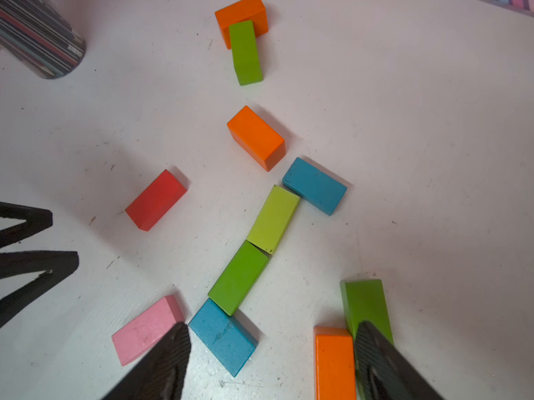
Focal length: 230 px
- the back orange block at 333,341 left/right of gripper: right
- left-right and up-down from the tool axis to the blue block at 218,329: left: 5.2 cm / down: 10.0 cm
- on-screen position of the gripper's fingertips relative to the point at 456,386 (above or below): above
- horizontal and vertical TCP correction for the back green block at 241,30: left: 4.3 cm / up: 13.5 cm
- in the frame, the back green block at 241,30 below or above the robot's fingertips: above
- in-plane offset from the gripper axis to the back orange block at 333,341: right: 4.5 cm / down: 8.5 cm
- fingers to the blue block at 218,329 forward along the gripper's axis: 7.5 cm
